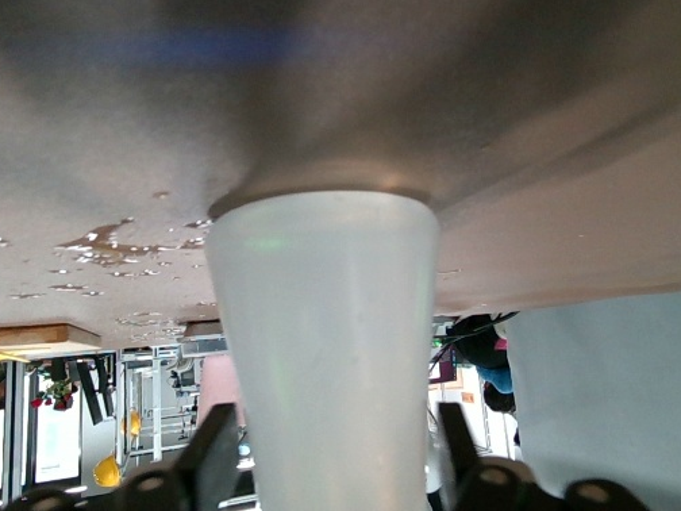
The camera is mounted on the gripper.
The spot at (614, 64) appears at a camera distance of 7.6 centimeters.
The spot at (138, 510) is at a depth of 10.8 centimeters.
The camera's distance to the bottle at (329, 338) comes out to 12.9 centimeters.
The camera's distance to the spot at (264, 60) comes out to 7.0 centimeters.
